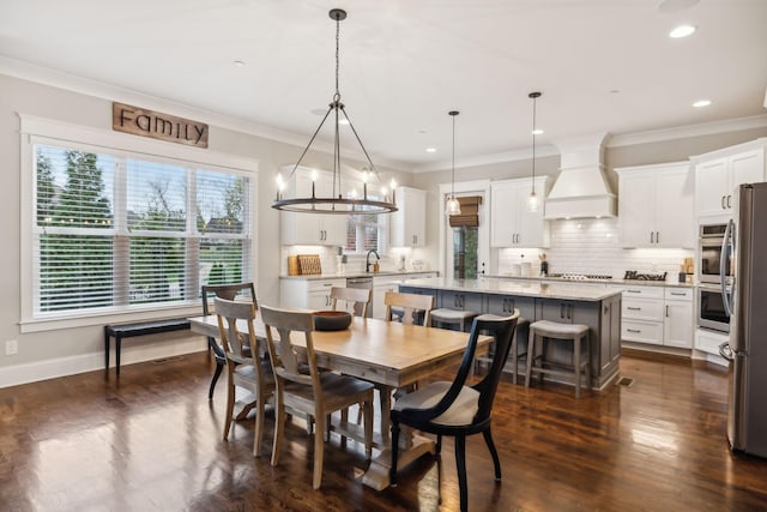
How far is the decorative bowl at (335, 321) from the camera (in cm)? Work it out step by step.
Edges: (313, 321), (352, 321)
Real size ≈ 26.4 cm
Size in pixels = 352 - 313 = 39 px
Focal length ≈ 440 px
Depth = focal length · real size / size in pixels = 440 · 26.4 / 39 = 297.8 cm
